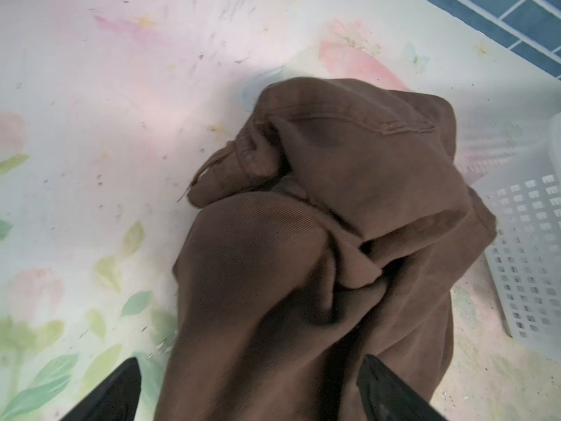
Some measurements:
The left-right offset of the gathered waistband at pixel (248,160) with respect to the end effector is 0.2cm right.
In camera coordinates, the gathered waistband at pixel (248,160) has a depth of 17.7cm.
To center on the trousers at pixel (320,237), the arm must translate right.
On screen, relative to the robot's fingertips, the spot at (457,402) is lower.
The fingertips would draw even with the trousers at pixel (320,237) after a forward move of 7.1cm.
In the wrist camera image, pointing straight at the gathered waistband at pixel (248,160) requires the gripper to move up.
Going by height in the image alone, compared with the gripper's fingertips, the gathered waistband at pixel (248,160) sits higher.
